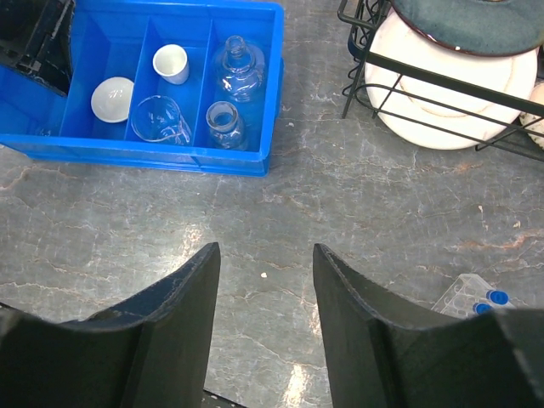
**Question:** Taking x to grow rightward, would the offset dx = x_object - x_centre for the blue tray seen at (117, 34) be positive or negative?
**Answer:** negative

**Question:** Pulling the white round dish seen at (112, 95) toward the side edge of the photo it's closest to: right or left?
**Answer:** left

